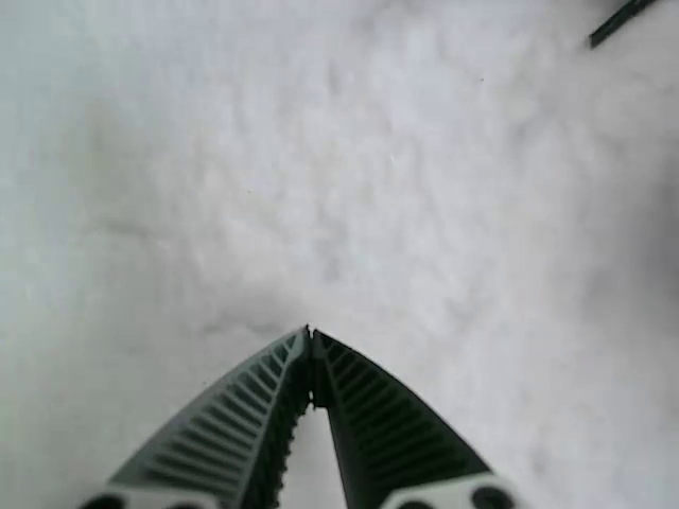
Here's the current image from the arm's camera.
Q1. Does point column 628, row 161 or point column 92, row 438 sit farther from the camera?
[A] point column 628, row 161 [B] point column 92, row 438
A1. B

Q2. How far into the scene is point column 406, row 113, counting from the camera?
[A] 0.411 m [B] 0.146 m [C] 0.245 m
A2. B

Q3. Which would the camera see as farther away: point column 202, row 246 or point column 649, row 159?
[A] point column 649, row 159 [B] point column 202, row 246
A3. B

